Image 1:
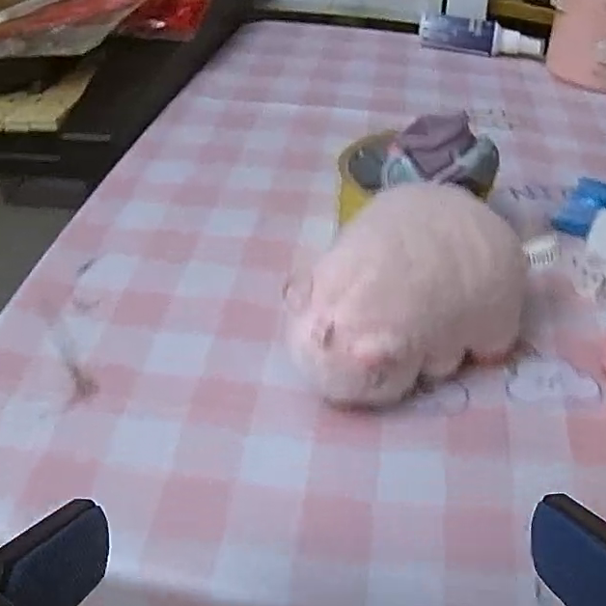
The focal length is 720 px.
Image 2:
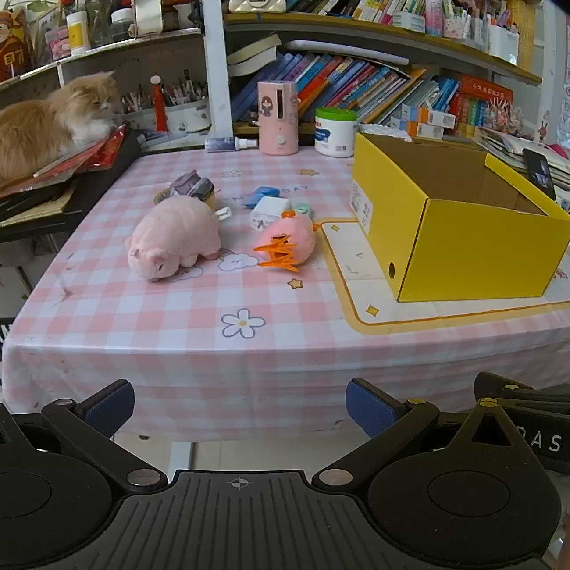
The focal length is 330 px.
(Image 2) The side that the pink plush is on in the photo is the left.
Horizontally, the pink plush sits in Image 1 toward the right.
